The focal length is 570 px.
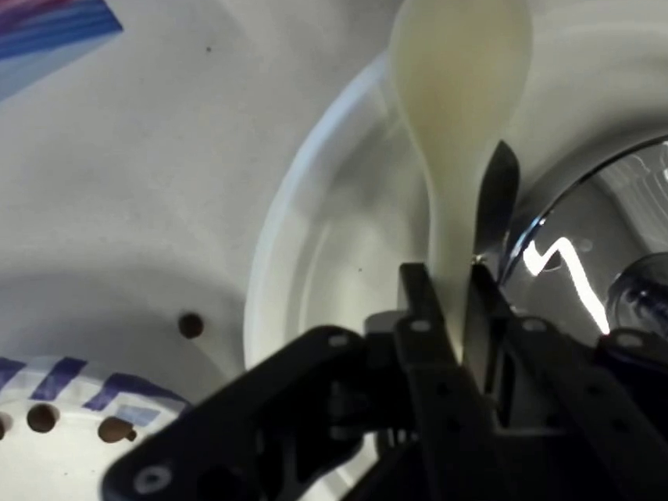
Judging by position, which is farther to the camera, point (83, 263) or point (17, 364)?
point (83, 263)

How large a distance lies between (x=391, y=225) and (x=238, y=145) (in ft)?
0.172

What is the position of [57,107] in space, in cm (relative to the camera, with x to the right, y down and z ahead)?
(-7.7, -4.0, 16.0)

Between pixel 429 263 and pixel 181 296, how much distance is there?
0.257ft

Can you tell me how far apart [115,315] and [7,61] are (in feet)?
0.292

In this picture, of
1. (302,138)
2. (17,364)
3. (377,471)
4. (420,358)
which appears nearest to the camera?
(377,471)

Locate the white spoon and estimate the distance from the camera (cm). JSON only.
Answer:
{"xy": [461, 80], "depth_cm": 14.9}

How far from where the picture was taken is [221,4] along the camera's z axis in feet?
0.521

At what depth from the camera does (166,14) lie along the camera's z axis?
157 mm

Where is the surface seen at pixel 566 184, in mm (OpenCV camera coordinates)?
(72, -20, 177)

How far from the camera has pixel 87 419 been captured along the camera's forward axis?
0.612ft

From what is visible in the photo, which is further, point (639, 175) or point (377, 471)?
point (639, 175)

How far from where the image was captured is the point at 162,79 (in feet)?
0.531

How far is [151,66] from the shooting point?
0.526 ft

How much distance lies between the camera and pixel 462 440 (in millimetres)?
85

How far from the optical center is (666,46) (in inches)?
6.78

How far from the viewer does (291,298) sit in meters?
0.168

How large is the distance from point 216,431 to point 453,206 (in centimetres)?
9.0
